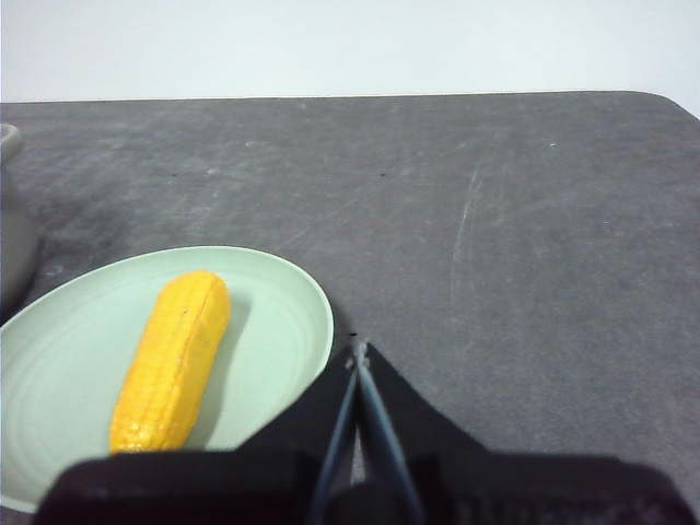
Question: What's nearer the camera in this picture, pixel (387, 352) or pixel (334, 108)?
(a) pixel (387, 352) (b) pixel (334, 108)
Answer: a

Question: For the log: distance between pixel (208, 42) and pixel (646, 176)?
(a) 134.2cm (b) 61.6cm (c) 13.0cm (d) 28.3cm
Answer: b

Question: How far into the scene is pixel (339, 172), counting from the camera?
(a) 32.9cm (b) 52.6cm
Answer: b

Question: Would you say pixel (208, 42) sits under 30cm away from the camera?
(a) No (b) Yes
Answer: a

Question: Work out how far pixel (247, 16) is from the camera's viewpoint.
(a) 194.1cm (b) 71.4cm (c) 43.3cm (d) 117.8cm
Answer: b

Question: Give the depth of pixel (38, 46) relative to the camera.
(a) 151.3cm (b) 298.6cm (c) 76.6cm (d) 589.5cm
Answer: c

